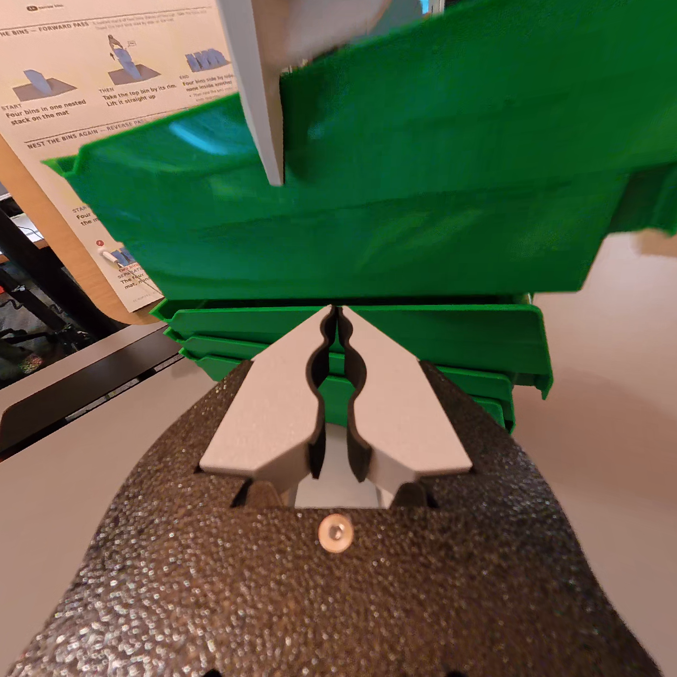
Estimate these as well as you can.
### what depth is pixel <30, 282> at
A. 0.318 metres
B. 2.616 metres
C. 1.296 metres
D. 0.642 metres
B.

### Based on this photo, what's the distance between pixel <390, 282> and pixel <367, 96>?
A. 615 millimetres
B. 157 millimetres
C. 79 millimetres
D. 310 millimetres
C.

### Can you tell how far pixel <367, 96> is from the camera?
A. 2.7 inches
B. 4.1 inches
B.

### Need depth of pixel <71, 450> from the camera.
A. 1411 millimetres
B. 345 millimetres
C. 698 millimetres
B.

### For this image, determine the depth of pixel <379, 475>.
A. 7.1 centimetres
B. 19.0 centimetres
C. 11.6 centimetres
A.

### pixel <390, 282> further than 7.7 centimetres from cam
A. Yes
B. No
A.

